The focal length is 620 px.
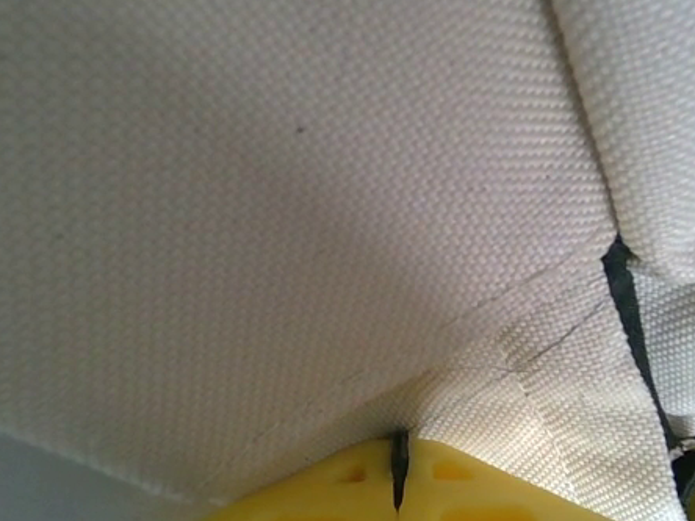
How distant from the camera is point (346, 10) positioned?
6.3 centimetres

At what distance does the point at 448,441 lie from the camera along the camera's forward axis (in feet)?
0.293

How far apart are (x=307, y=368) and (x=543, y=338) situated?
0.033m

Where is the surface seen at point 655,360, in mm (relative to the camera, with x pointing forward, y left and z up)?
(92, -48, -16)

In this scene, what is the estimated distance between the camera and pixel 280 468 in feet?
0.267

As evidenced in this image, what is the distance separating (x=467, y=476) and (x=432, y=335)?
0.018 meters

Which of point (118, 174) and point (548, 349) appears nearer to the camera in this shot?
point (118, 174)

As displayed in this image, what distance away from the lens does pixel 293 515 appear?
7.2cm

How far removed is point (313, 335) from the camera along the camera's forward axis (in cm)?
7.5

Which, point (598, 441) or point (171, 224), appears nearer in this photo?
point (171, 224)

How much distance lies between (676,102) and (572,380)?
0.134ft

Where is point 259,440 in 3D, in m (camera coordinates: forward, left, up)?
(0.078, 0.011, -0.022)

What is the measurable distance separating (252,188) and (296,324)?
0.017m

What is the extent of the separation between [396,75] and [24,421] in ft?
0.174

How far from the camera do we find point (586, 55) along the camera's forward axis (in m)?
0.069

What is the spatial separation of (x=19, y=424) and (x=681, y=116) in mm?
83

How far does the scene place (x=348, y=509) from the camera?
0.072 metres

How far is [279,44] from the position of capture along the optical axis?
0.062 m

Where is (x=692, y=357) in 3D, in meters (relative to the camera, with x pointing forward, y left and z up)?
(0.093, -0.054, -0.015)

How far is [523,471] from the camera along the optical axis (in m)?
0.094

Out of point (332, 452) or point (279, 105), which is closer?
point (279, 105)
